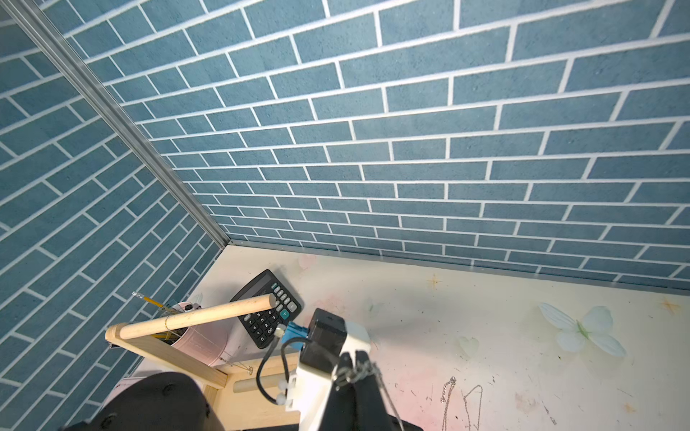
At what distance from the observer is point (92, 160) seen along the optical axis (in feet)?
1.745

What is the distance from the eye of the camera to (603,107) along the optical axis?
30.0 cm

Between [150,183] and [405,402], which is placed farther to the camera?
[150,183]

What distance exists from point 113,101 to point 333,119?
52.1cm

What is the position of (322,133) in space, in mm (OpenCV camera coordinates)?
(-46, -153, 442)

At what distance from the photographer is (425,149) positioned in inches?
15.95

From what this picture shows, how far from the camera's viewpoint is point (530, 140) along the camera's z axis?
34.9cm

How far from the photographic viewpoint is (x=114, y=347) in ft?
1.929

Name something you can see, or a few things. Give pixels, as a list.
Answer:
- fine silver necklace (353,375)

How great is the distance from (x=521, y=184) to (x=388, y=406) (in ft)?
1.362

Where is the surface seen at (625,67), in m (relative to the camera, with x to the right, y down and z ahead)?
(0.309, -0.163, 0.270)

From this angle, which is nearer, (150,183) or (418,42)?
(418,42)

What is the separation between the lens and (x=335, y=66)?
35.8 centimetres

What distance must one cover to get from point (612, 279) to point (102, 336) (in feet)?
3.666

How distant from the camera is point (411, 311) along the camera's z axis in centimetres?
51.5

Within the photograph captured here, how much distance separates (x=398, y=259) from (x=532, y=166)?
0.334m

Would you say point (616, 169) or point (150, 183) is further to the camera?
point (150, 183)

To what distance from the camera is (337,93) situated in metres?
0.384
